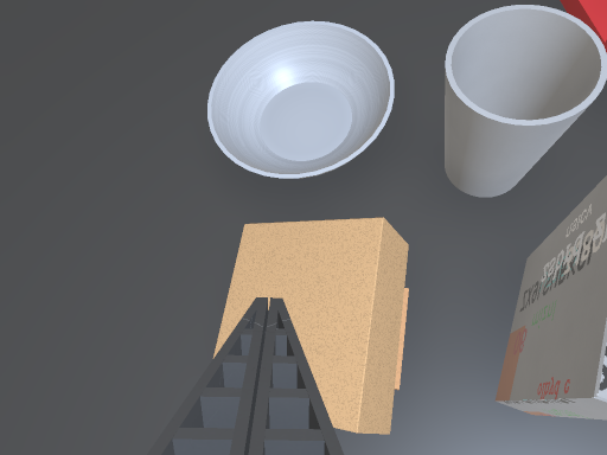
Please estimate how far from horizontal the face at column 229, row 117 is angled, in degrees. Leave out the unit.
52
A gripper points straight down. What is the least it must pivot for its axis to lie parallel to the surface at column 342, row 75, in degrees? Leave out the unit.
51
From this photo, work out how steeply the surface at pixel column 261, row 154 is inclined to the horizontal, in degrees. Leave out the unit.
40
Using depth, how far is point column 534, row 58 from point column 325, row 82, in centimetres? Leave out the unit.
15.4
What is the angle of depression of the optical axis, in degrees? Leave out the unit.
66
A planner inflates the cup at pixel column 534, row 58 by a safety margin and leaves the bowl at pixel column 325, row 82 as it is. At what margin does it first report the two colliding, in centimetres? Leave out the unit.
3.7
